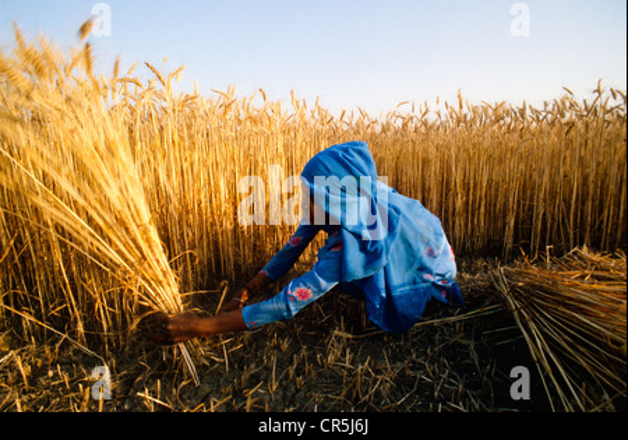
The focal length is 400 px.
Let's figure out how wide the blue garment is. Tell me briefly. Maybe 0.59 meters.
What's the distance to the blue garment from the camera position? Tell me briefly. Approximately 1.35 meters.
